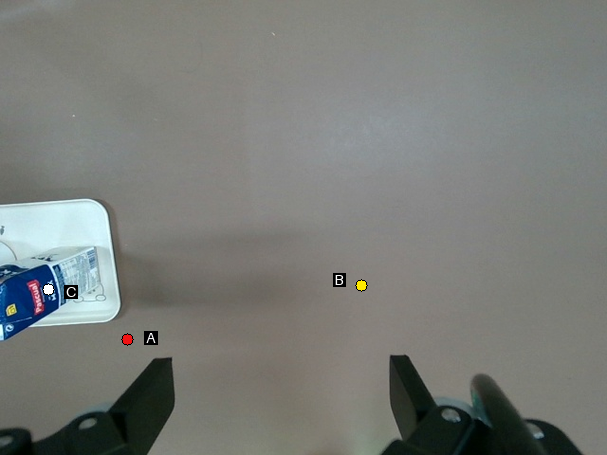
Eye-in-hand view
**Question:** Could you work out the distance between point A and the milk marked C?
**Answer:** Roughly 7.7 in.

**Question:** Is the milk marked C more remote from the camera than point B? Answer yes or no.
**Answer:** No.

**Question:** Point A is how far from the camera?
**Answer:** Roughly 26.1 in.

